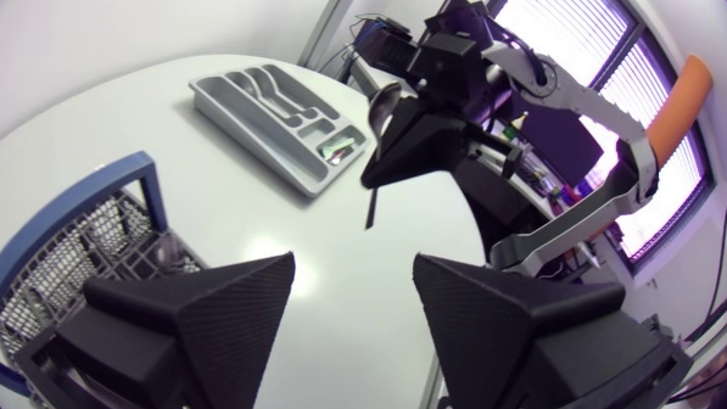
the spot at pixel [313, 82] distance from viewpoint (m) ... 0.823
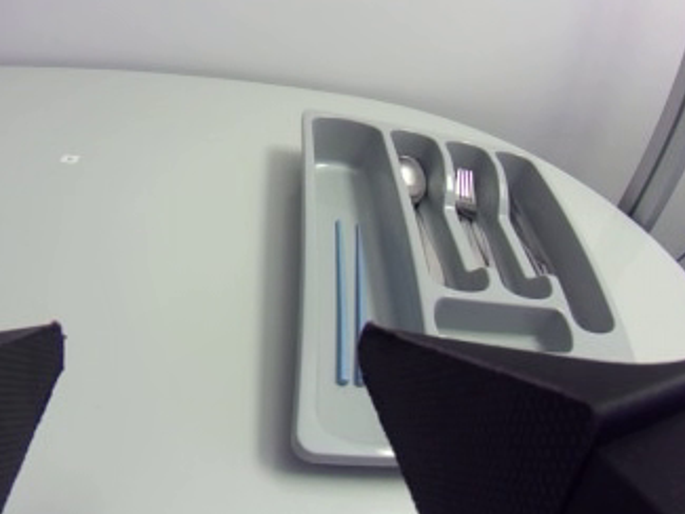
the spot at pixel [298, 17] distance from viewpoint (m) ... 0.630
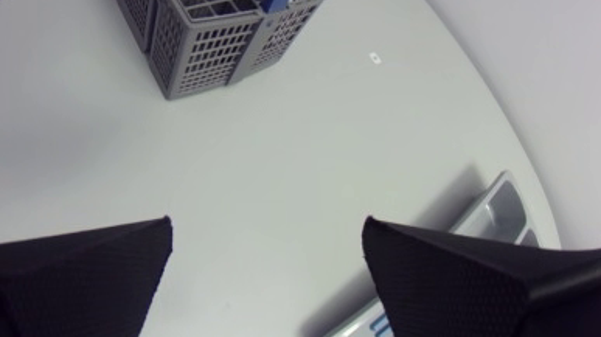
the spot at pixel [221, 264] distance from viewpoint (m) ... 0.295
